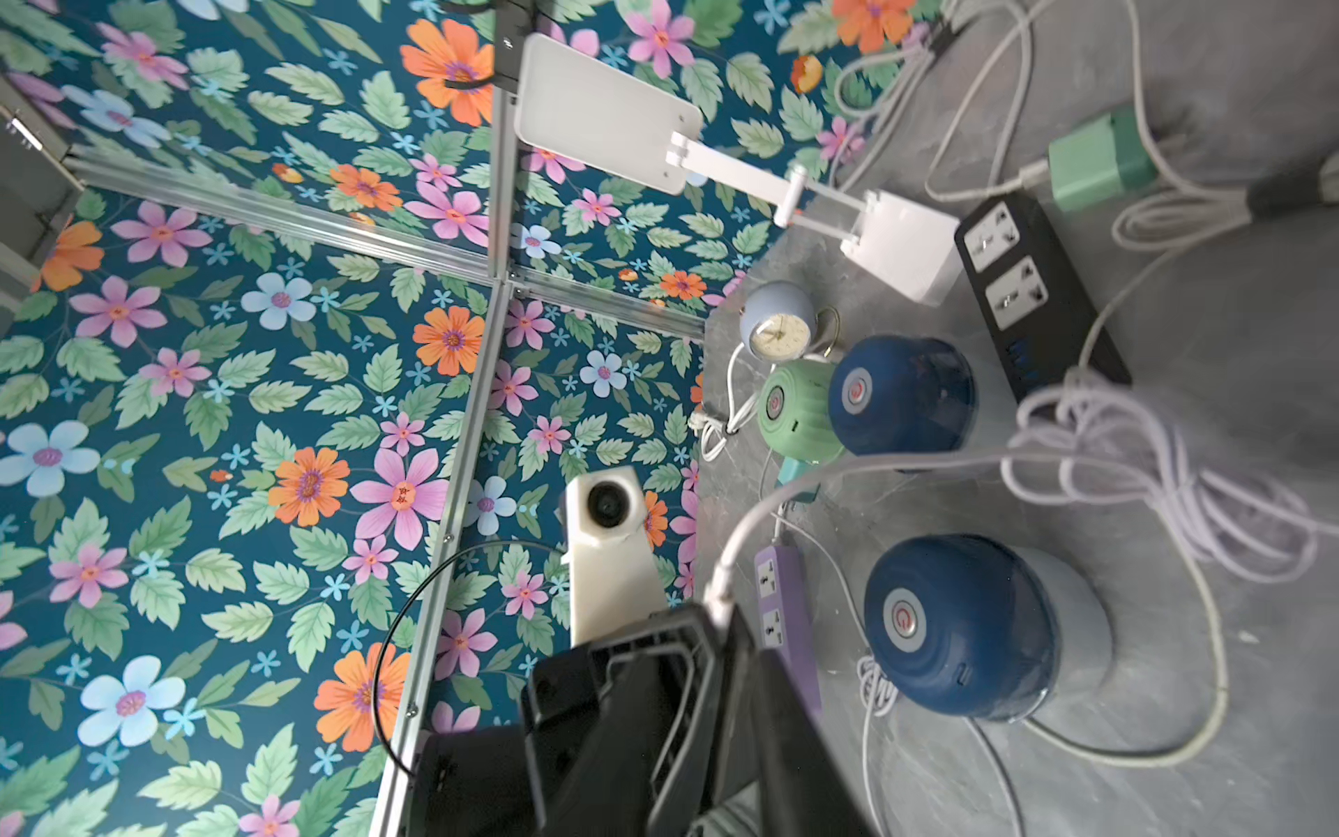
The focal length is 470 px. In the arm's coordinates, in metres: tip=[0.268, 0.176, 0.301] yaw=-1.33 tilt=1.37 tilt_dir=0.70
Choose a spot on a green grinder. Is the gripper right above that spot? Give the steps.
Green grinder: at (793, 416)
Spot straight below the gripper: (693, 674)
Offset right in the image ~ -0.161 m (measured parallel to the ground, though from here the point appears right of the landing spot)
Offset up in the image ~ 0.203 m
Image right, in the arm's axes = (cos(yaw), sin(yaw)) = (cos(-1.33), sin(-1.33)) = (0.238, -0.971)
Image up, in the arm's axes = (-sin(yaw), cos(yaw)) = (0.971, 0.238)
Move = offset right * image right + offset up * image up = -0.161 * (0.238, -0.971) + 0.203 * (0.971, 0.238) = (0.159, 0.205) m
Target = tip + move = (0.268, 0.176) + (0.159, 0.205) = (0.427, 0.381) m
Length of the move = sqrt(0.159**2 + 0.205**2) = 0.259 m
Lined up (within 0.02 m)? 0.259 >= 0.02, so no
